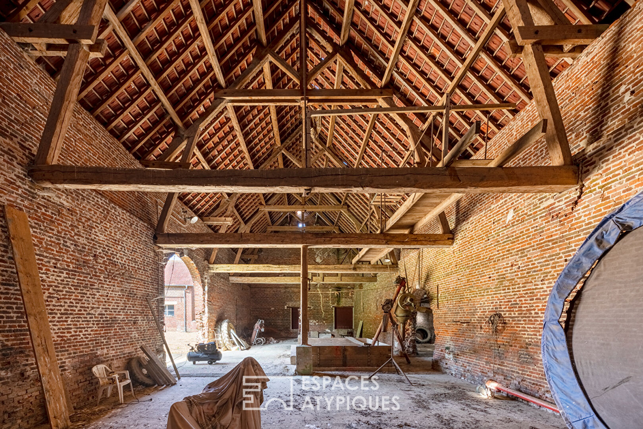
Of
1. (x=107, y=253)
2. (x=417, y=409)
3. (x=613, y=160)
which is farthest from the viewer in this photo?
(x=107, y=253)

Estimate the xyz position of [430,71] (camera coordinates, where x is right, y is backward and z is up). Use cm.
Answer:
(217, -740, 283)

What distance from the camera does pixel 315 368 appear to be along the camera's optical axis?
9.56 m

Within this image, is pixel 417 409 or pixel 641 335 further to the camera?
pixel 417 409

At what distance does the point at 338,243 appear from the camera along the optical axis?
364 inches

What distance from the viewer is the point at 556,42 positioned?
470 cm

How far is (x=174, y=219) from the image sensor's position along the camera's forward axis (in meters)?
10.4

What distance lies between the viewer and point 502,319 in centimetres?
660

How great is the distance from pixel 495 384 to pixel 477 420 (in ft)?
4.80

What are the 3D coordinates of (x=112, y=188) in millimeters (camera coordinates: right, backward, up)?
(-2929, -5230, 370)

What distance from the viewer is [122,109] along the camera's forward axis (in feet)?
23.1

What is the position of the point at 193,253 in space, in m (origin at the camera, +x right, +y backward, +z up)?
(-4.13, -12.07, -1.26)

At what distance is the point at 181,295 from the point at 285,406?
1571 cm

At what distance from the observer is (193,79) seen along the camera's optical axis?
321 inches

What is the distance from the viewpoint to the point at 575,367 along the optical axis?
138 inches

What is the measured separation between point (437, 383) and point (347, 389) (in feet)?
6.72

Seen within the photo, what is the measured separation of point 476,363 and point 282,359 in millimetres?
6210

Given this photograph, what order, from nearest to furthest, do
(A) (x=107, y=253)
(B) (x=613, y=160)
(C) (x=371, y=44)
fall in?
(B) (x=613, y=160), (A) (x=107, y=253), (C) (x=371, y=44)

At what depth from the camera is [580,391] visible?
339 cm

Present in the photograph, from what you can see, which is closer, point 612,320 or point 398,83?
point 612,320

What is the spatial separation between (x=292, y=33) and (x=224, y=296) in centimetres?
1088

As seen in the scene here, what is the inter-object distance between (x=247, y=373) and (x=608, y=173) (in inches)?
185

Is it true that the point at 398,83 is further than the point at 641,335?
Yes
